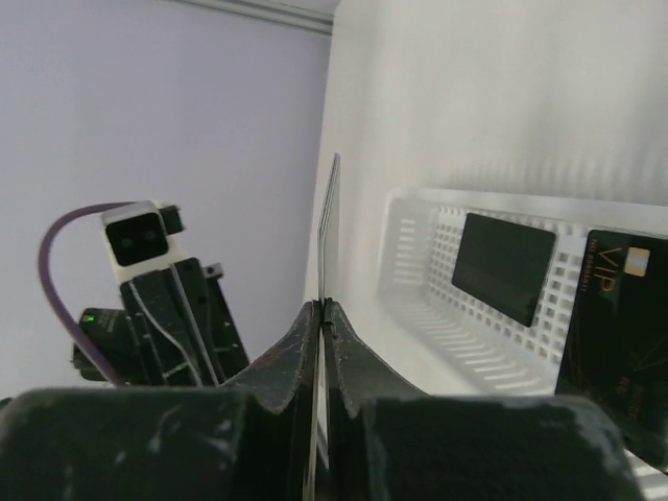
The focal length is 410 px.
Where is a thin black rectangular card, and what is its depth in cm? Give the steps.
Location: (504, 256)
Edges: (491, 306), (512, 223)
Apparent size = sqrt((512 - 491)^2 + (306 - 223)^2) = 86 px
Physical size ≈ 5.3 cm
Distance from the camera = focal length * physical size / apparent size = 410 * 5.3 / 86 = 25.3 cm
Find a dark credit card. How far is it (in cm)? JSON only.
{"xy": [616, 354], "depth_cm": 17.2}
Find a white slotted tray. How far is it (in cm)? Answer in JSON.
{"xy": [506, 357], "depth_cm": 24.5}
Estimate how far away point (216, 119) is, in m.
0.811
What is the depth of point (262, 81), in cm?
82.2
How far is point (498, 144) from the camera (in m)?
0.271
